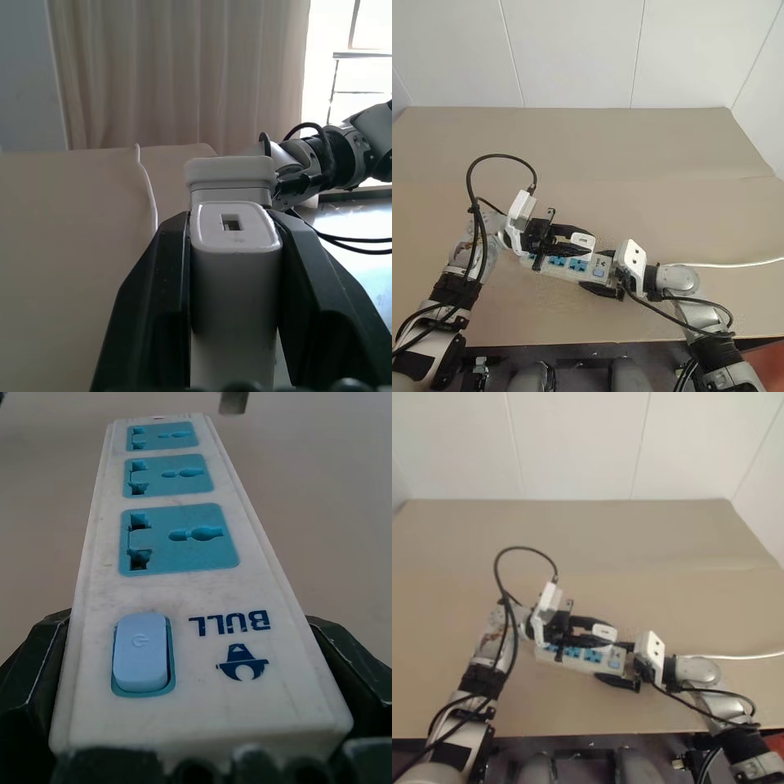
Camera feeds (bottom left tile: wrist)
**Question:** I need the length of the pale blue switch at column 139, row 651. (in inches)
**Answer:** around 0.7 inches

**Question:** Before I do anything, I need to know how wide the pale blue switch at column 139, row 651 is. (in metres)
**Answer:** around 0.011 metres

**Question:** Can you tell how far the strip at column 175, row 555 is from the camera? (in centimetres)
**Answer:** around 9.2 centimetres

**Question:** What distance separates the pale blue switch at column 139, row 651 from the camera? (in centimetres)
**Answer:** around 6.7 centimetres

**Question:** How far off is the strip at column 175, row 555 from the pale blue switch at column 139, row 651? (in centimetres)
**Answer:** around 3.5 centimetres

